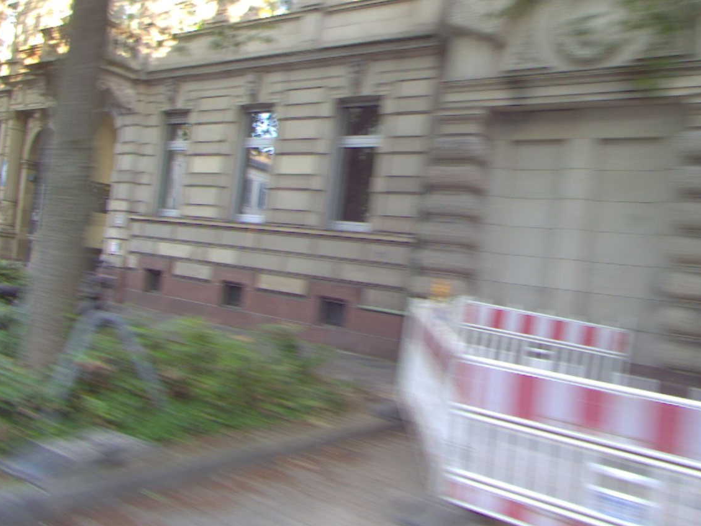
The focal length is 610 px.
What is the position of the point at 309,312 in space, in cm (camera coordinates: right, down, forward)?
(-66, 81, 1056)

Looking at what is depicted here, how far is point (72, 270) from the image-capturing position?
4.54 meters

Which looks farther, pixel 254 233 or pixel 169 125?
pixel 169 125

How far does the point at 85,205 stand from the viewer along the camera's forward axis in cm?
454

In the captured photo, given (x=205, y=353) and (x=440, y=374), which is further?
(x=205, y=353)

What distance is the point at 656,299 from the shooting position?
7.20 metres

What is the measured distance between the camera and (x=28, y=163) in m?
17.9

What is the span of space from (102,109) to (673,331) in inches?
241

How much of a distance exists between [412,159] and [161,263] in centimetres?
636

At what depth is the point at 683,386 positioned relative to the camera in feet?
21.5

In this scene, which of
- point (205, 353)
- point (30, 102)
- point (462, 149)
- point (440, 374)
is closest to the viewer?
point (440, 374)

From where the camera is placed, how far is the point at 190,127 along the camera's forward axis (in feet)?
43.3

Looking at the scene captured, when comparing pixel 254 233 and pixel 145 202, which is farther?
pixel 145 202

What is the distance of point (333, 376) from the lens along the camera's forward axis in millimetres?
7670

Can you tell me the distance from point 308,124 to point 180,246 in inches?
152

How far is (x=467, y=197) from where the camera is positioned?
864 cm

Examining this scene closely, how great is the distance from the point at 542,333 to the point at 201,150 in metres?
8.09

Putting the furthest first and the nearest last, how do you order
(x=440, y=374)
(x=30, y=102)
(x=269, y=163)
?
(x=30, y=102)
(x=269, y=163)
(x=440, y=374)

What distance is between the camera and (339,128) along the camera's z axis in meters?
10.9

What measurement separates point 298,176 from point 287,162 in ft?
1.25

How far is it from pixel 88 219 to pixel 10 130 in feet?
52.9

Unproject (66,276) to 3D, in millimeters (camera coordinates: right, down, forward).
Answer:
(-1906, 94, 4513)

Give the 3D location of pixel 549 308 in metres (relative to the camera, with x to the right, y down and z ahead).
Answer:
(2.74, 0.59, 8.13)
